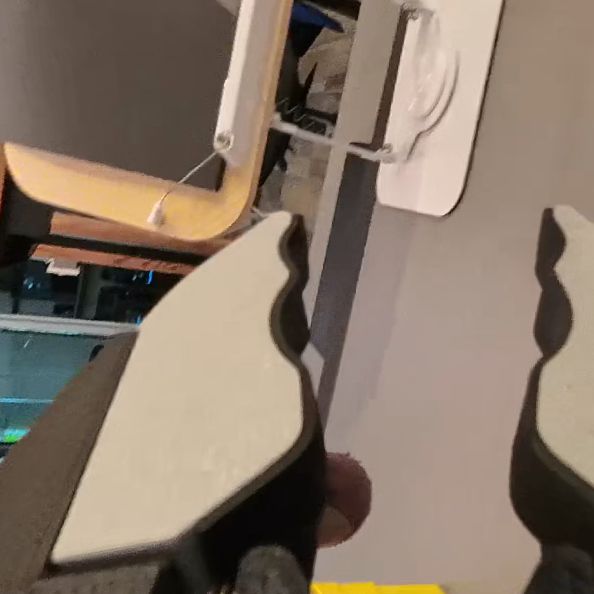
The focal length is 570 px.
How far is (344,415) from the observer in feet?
1.98

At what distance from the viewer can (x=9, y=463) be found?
0.08 m

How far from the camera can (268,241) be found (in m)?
0.12

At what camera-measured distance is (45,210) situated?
5.716 feet

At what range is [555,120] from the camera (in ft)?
1.07

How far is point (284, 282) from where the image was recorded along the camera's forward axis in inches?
4.07

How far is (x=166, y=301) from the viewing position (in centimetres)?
10.4

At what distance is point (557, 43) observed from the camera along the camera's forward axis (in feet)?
1.08

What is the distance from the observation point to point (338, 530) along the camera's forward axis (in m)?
0.13
